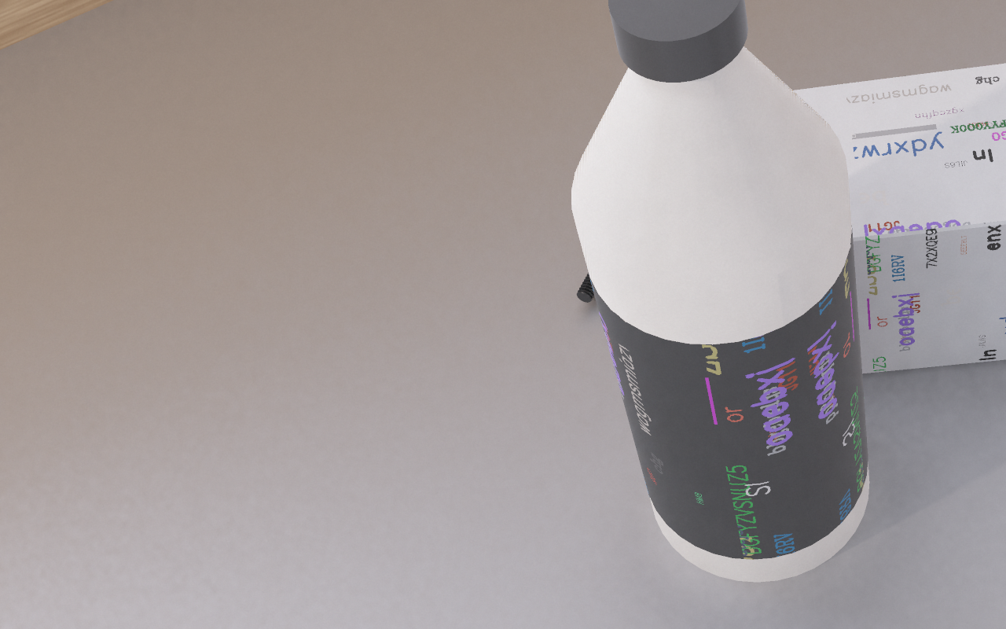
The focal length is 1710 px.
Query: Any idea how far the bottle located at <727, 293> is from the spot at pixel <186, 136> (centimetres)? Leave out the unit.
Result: 34.7
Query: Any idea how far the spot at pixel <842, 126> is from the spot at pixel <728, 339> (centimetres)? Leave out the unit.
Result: 13.7
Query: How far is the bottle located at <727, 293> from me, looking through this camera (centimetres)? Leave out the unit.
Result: 41.1
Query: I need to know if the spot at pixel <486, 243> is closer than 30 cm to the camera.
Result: No.
